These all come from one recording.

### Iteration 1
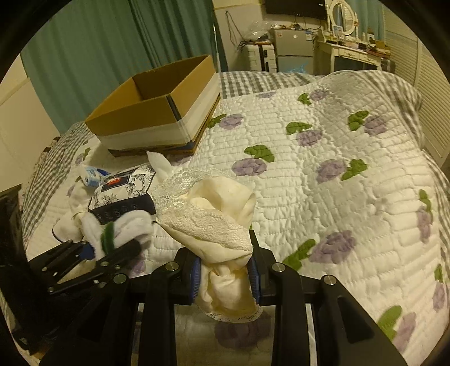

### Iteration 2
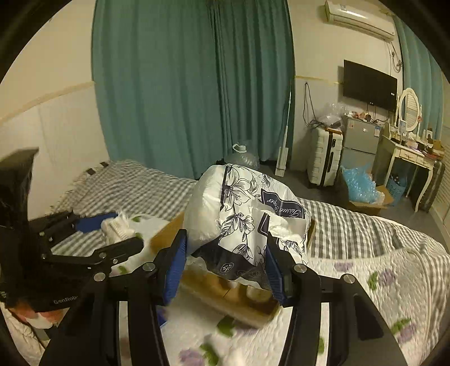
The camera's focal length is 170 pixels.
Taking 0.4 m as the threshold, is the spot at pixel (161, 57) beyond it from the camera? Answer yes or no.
Yes
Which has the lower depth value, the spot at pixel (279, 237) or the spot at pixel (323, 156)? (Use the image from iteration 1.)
spot at pixel (279, 237)
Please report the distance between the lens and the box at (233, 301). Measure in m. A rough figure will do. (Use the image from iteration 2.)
0.17
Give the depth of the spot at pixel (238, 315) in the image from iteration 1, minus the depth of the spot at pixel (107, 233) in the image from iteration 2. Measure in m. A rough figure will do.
-0.07
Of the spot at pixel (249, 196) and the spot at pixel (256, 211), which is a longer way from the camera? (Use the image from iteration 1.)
spot at pixel (256, 211)
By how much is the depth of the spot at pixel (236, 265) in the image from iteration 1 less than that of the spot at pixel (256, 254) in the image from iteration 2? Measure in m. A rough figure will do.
0.02
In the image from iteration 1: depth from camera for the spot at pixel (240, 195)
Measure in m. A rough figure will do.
0.10
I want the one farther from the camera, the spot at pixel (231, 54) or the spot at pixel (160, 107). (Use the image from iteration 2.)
spot at pixel (231, 54)
